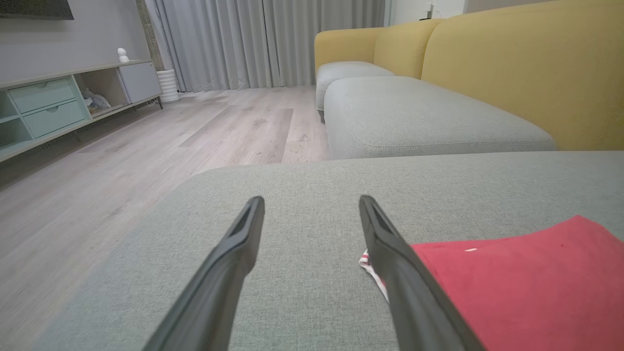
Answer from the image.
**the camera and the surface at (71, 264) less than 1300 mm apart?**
yes

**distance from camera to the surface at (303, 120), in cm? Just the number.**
193.6

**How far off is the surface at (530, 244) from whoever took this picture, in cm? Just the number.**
18.0

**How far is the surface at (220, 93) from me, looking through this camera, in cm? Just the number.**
312.8

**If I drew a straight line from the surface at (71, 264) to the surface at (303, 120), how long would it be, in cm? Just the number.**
160.7

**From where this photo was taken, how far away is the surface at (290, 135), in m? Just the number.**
1.622

